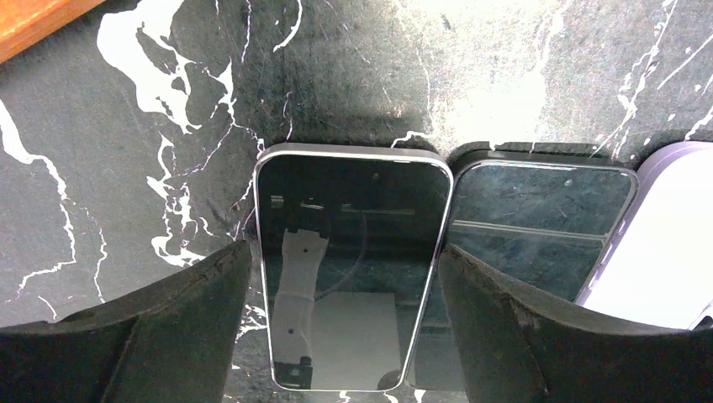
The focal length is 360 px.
Question: If you measured straight from the surface at (164, 336) to the surface at (67, 259) with a ruler, what would you get (centimetres)?
Answer: 10.9

Question: How far from the camera would you say the surface at (584, 313) is (centimetres)?
Answer: 7.6

Question: What's the range from the camera to the surface at (689, 269) (centimetres)?
Answer: 16.7

Question: What's the camera depth reading for the surface at (650, 254) (centimetres)?
Answer: 16.1

Question: How far back from the lens is the surface at (304, 164) (centimetres)?
Answer: 12.5

Question: In this image, which is closer: the surface at (34, 186) or the surface at (164, 336)?
Answer: surface at (164, 336)

Question: Taking 8.1 cm as the threshold, is the surface at (67, 259) beyond it from the camera?
Answer: yep

